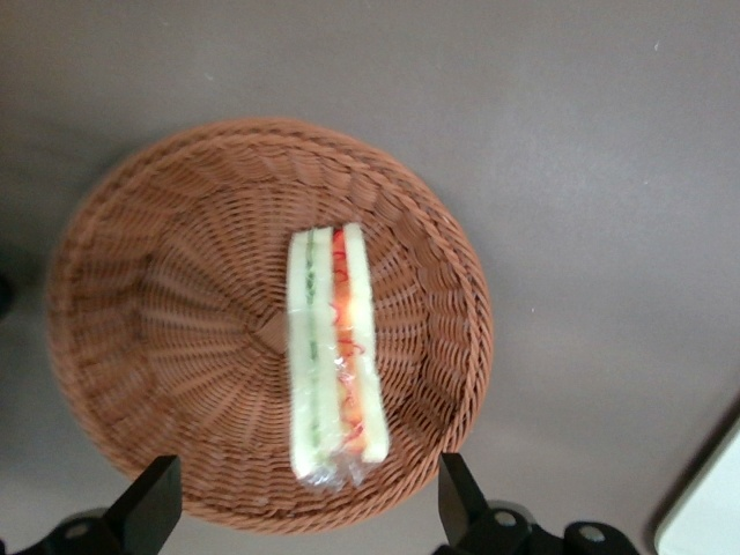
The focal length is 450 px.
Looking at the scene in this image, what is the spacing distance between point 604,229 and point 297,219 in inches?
8.76

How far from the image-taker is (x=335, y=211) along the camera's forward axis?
12.20 inches

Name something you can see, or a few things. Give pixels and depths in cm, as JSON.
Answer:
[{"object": "basket", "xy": [127, 301], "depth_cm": 32.1}, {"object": "sandwich", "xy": [332, 357], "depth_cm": 25.4}]

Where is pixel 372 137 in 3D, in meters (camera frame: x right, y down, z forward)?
(0.000, -0.101, 0.310)

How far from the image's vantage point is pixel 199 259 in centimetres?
31.6

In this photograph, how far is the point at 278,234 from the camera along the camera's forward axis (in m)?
0.31

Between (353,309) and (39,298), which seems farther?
(39,298)

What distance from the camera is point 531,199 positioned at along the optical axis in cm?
32.2

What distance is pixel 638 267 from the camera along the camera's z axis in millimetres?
336

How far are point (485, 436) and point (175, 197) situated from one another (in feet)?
0.99

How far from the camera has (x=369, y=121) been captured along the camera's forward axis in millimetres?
308

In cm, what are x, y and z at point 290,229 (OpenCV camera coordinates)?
(-5.7, -3.7, 31.1)

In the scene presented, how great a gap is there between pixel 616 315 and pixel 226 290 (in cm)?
29.6

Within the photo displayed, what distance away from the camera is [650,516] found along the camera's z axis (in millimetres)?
395

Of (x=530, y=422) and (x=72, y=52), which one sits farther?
(x=530, y=422)

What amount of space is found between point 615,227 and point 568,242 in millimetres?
36

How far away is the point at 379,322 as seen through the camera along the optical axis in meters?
0.33

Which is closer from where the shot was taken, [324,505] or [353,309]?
[353,309]
